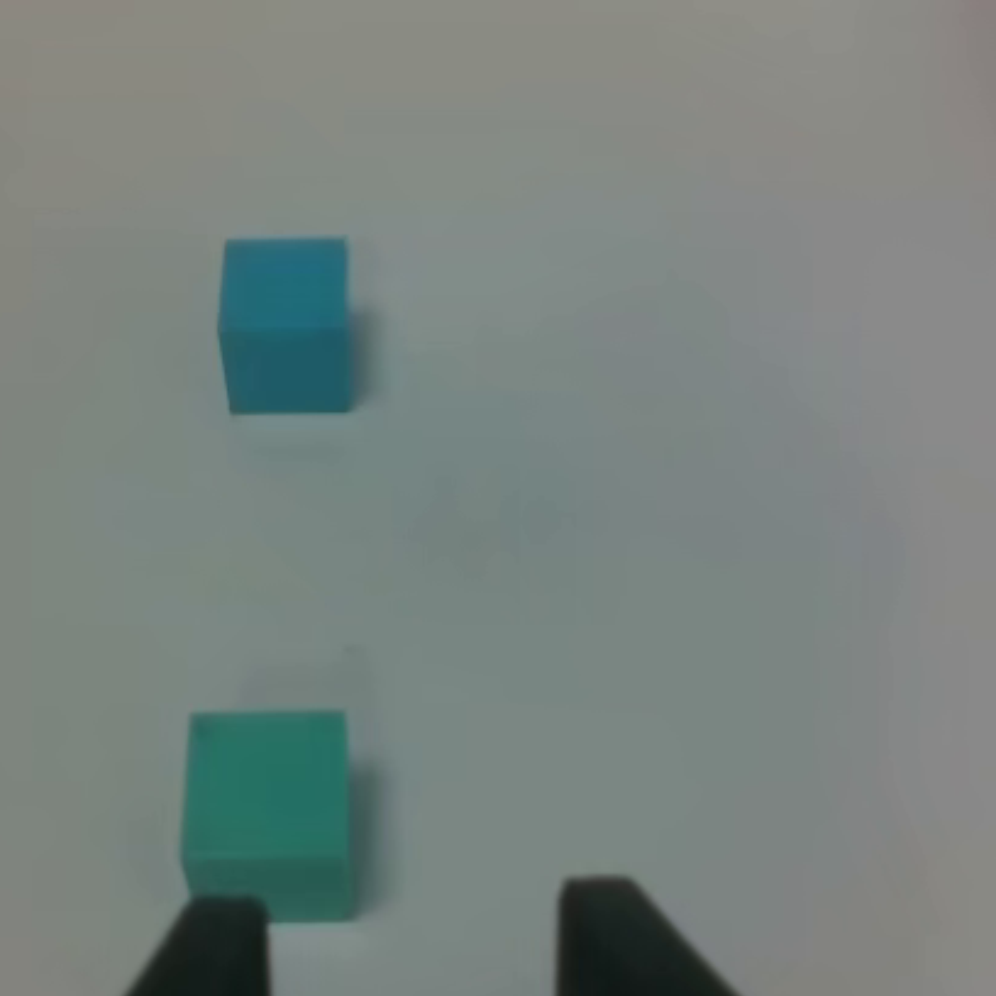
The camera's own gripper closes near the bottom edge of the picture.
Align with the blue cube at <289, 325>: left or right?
The lateral correction needed for the blue cube at <289, 325> is to the left.

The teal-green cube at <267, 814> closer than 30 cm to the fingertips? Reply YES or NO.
YES

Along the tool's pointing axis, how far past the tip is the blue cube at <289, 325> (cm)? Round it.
Moving straight along its axis, the tool tip reaches the level of the blue cube at <289, 325> after 35 cm.

